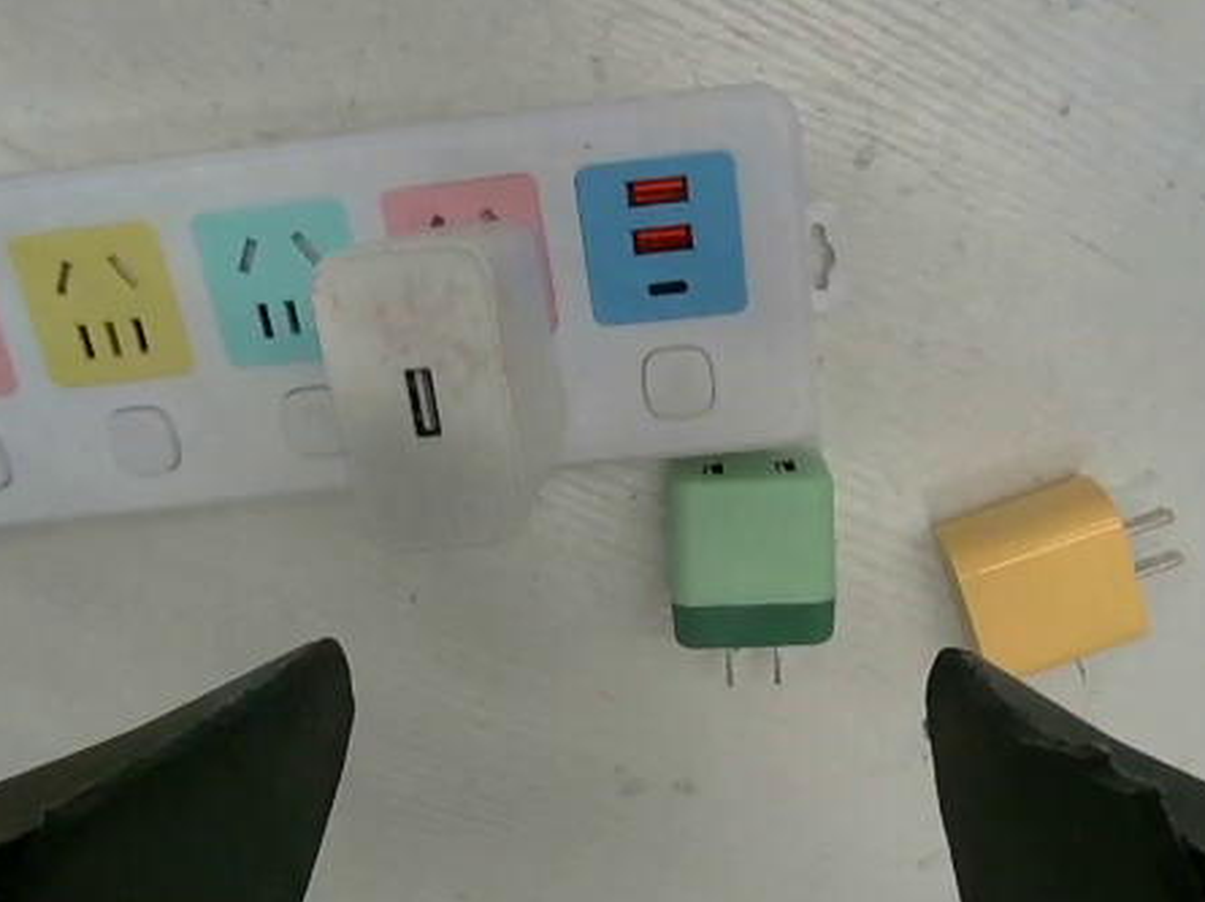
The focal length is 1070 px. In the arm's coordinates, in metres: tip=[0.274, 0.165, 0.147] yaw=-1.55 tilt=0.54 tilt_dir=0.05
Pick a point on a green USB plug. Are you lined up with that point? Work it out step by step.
Green USB plug: at (748, 513)
Where the gripper would land: (663, 470)
Gap right in the image: about 0.021 m
Gap up in the image: about -0.011 m
Image right, in the arm's axes = (cos(yaw), sin(yaw)) = (cos(-1.55), sin(-1.55)) = (0.021, -1.000)
Image up, in the arm's axes = (-sin(yaw), cos(yaw)) = (1.000, 0.021)
Move = gap right * image right + gap up * image up = 0.021 * (0.021, -1.000) + (-0.011) * (1.000, 0.021) = (-0.011, -0.021) m
Target = tip + move = (0.274, 0.165) + (-0.011, -0.021) = (0.263, 0.144) m
Distance to move = sqrt((-0.011)^2 + (-0.021)^2) = 0.024 m
Lined up (within 0.02 m)? 0.024 >= 0.02, so no
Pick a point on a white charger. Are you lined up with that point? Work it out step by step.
White charger: at (437, 323)
Where the gripper would land: (663, 470)
Gap right in the image: about -0.036 m
Gap up in the image: about 0.042 m
Image right, in the arm's axes = (cos(yaw), sin(yaw)) = (cos(-1.55), sin(-1.55)) = (0.021, -1.000)
Image up, in the arm's axes = (-sin(yaw), cos(yaw)) = (1.000, 0.021)
Move = gap right * image right + gap up * image up = -0.036 * (0.021, -1.000) + 0.042 * (1.000, 0.021) = (0.041, 0.037) m
Target = tip + move = (0.274, 0.165) + (0.041, 0.037) = (0.315, 0.202) m
Distance to move = sqrt(0.041^2 + 0.037^2) = 0.055 m
Lined up (within 0.02 m)? 0.055 >= 0.02, so no
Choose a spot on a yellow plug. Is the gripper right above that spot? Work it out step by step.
Yellow plug: at (1043, 564)
Where the gripper would land: (663, 470)
Gap right in the image: about 0.094 m
Gap up in the image: about -0.024 m
Image right, in the arm's axes = (cos(yaw), sin(yaw)) = (cos(-1.55), sin(-1.55)) = (0.021, -1.000)
Image up, in the arm's axes = (-sin(yaw), cos(yaw)) = (1.000, 0.021)
Move = gap right * image right + gap up * image up = 0.094 * (0.021, -1.000) + (-0.024) * (1.000, 0.021) = (-0.022, -0.095) m
Target = tip + move = (0.274, 0.165) + (-0.022, -0.095) = (0.252, 0.070) m
Distance to move = sqrt((-0.022)^2 + (-0.095)^2) = 0.098 m
Lined up (within 0.02 m)? 0.098 >= 0.02, so no
